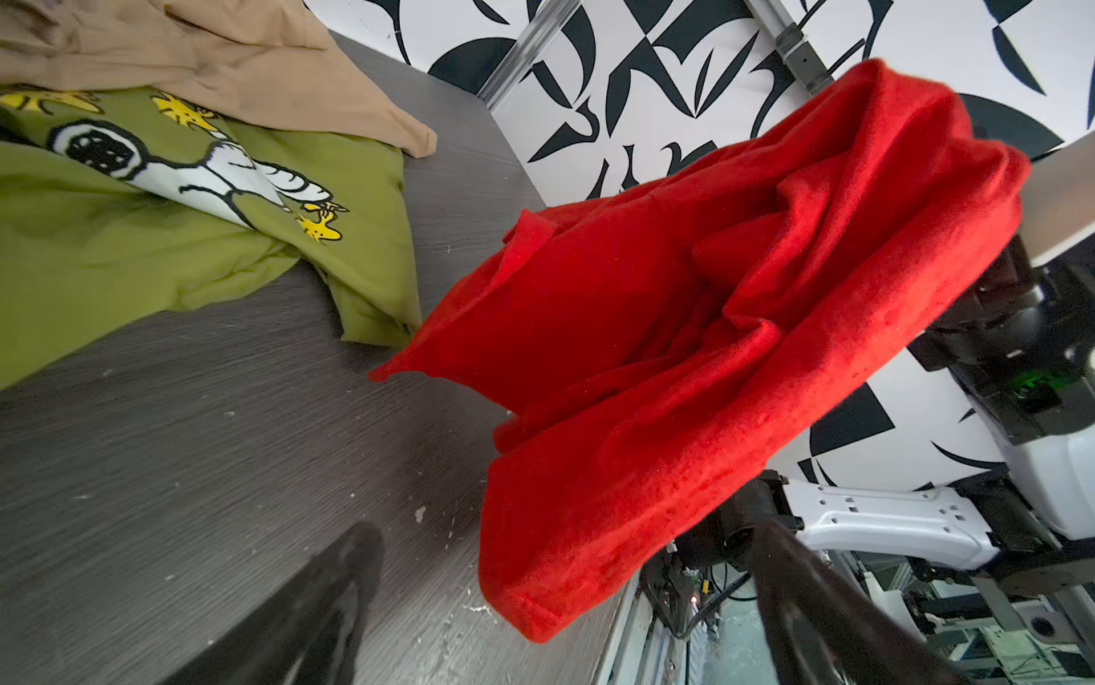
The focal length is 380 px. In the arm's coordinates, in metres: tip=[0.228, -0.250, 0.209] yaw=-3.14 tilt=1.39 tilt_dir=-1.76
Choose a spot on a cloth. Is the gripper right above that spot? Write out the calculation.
Cloth: pixel (108, 255)
Where the gripper would land: (268, 671)
Gap right in the image ~ -0.151 m
Gap up in the image ~ 0.118 m
Image right, in the arm's axes = (cos(yaw), sin(yaw)) = (cos(-3.14), sin(-3.14)) = (-1.000, -0.002)
Image up, in the arm's axes = (-sin(yaw), cos(yaw)) = (0.002, -1.000)
Move = gap right * image right + gap up * image up = -0.151 * (-1.000, -0.002) + 0.118 * (0.002, -1.000) = (0.151, -0.118) m
New position = tip + move = (0.228, -0.250) + (0.151, -0.118) = (0.379, -0.368) m
Length of the move = sqrt(0.151**2 + (-0.118)**2) = 0.192 m
Lined up (within 0.02 m)? 0.192 >= 0.02, so no
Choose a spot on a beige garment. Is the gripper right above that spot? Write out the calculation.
Beige garment: pixel (248, 58)
Where the gripper would land: (268, 671)
Gap right in the image ~ -0.205 m
Gap up in the image ~ 0.323 m
Image right, in the arm's axes = (cos(yaw), sin(yaw)) = (cos(-3.14), sin(-3.14)) = (-1.000, -0.002)
Image up, in the arm's axes = (-sin(yaw), cos(yaw)) = (0.002, -1.000)
Move = gap right * image right + gap up * image up = -0.205 * (-1.000, -0.002) + 0.323 * (0.002, -1.000) = (0.206, -0.323) m
New position = tip + move = (0.228, -0.250) + (0.206, -0.323) = (0.434, -0.573) m
Length of the move = sqrt(0.206**2 + (-0.323)**2) = 0.383 m
Lined up (within 0.02 m)? 0.383 >= 0.02, so no
